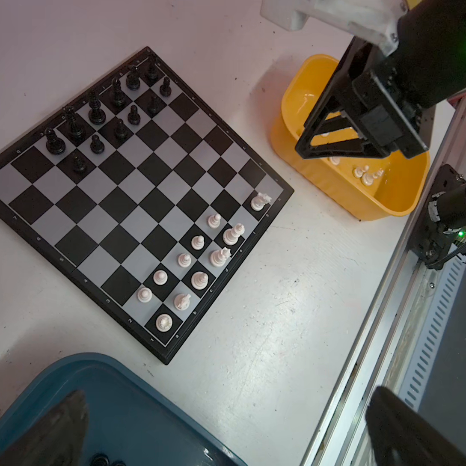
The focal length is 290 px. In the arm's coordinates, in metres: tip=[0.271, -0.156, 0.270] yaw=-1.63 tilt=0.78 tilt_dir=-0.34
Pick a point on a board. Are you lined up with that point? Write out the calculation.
Board: pixel (124, 200)
Where the gripper would land, going straight down: (162, 354)
Gap right in the image ≈ -0.054 m
Gap up in the image ≈ 0.164 m
Image right, in the arm's axes = (cos(yaw), sin(yaw)) = (cos(-1.63), sin(-1.63)) = (-0.059, -0.998)
Image up, in the arm's axes = (-sin(yaw), cos(yaw)) = (0.998, -0.059)
Move = gap right * image right + gap up * image up = -0.054 * (-0.059, -0.998) + 0.164 * (0.998, -0.059) = (0.167, 0.044) m
Target = tip + move = (0.271, -0.156) + (0.167, 0.044) = (0.438, -0.112) m
Distance to move = sqrt(0.167^2 + 0.044^2) = 0.173 m
Lined up (within 0.02 m)? 0.173 >= 0.02, so no
